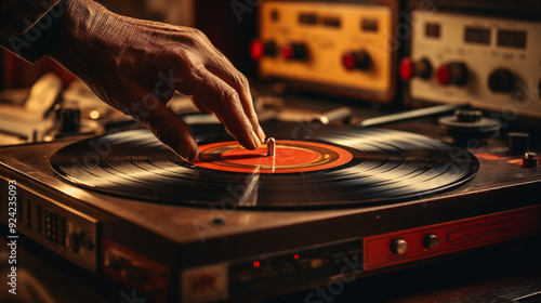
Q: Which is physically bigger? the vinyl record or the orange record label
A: It's the vinyl record.
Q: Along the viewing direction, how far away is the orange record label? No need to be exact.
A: Close to 0.73 m.
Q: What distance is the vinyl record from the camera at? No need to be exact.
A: Close to 0.69 m.
